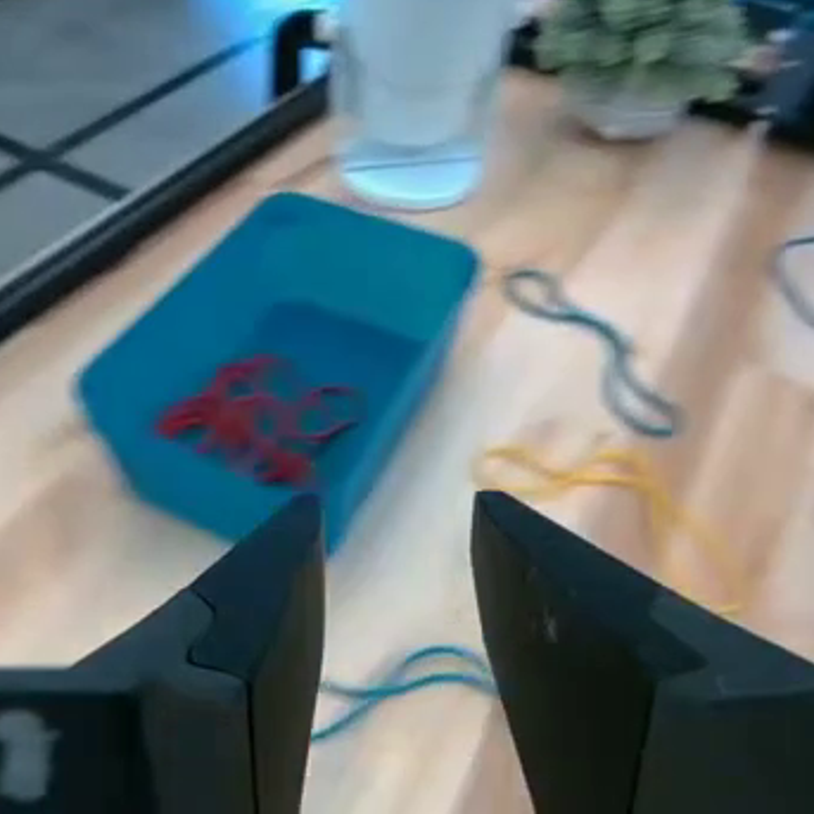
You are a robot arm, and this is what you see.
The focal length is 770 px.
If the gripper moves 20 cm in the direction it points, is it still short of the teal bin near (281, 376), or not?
yes
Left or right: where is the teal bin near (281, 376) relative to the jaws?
left
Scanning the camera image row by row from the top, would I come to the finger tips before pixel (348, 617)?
yes
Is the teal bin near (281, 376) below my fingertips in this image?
no
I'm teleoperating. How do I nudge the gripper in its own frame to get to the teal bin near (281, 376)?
left by 4.0 cm, down by 7.8 cm, forward by 30.0 cm
